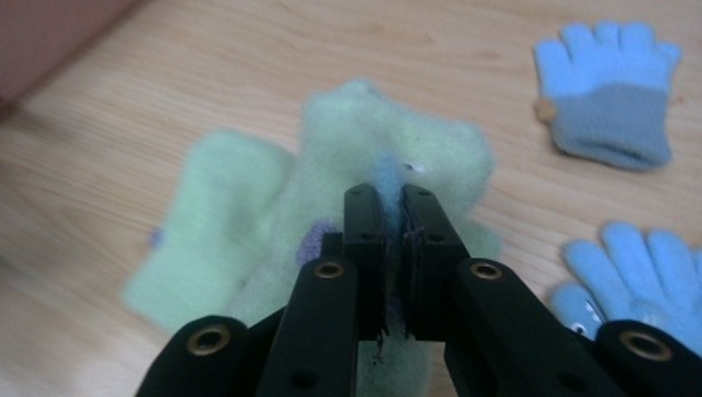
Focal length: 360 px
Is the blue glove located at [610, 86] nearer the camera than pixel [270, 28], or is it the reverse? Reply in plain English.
The nearer to the camera, of the blue glove located at [610, 86] and pixel [270, 28], is the blue glove located at [610, 86].
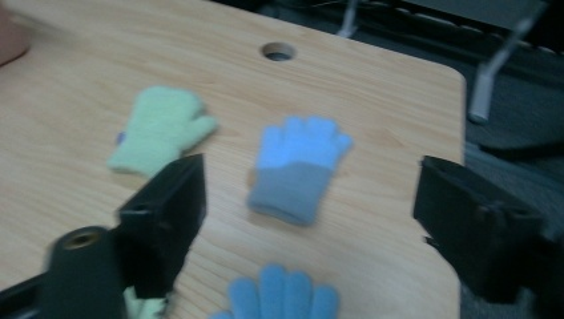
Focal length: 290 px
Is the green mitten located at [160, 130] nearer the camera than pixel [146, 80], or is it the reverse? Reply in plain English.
The nearer to the camera, of the green mitten located at [160, 130] and pixel [146, 80], is the green mitten located at [160, 130].
